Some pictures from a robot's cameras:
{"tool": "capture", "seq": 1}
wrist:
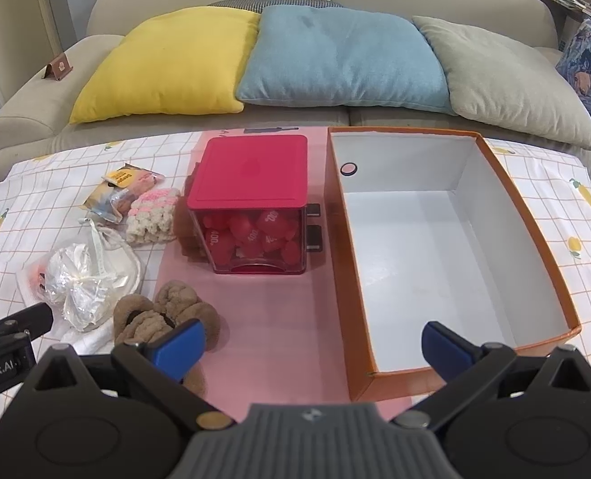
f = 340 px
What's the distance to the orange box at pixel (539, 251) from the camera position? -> 290 millimeters.
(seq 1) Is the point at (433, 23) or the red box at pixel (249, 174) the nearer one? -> The red box at pixel (249, 174).
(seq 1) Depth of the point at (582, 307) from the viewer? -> 349 millimeters.
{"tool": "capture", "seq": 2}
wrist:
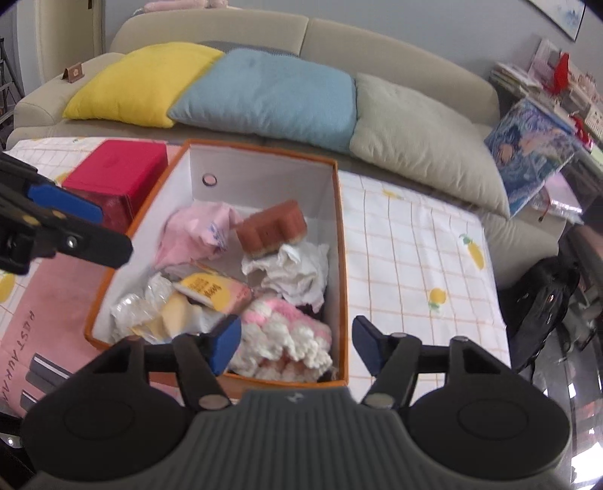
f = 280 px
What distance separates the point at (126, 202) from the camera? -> 283 millimeters.
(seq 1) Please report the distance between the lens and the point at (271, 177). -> 341 millimeters.
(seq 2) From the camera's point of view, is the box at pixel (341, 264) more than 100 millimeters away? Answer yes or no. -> Yes.
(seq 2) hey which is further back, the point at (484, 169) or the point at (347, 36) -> The point at (347, 36).
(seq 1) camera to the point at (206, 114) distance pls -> 639 millimeters.
